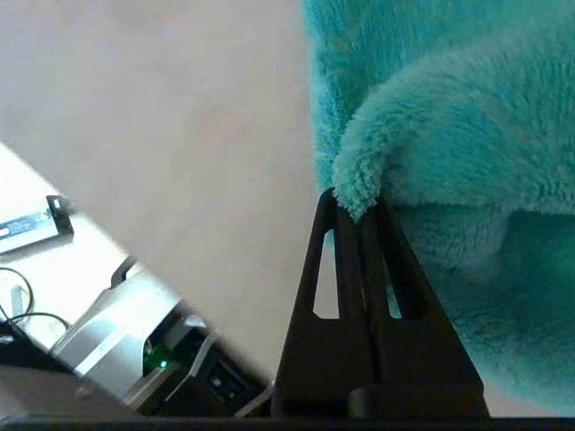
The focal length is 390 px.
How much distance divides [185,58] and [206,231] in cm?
6.5

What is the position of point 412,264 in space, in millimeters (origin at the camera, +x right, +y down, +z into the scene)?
(31, 12, 92)

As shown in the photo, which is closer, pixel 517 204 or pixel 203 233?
pixel 517 204

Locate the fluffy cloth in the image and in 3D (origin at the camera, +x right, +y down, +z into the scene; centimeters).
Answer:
(509, 150), at (6.7, -2.0, 11.1)

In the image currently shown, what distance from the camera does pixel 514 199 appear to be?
115mm

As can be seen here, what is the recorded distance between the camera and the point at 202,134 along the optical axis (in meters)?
0.15

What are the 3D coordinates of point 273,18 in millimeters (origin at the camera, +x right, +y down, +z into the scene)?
(-5, -71, 141)

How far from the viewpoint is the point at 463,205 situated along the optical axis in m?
0.12

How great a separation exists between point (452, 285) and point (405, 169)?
0.04m

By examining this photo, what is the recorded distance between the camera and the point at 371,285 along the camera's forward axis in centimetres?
8.7

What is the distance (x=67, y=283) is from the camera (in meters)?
1.04

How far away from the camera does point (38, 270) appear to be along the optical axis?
41.01 inches

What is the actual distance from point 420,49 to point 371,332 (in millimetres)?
98

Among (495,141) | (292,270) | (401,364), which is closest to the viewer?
(401,364)

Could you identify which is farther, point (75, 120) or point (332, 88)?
point (75, 120)

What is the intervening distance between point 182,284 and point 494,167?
120mm

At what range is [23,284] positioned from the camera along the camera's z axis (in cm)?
104.6

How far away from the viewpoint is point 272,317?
148 millimetres
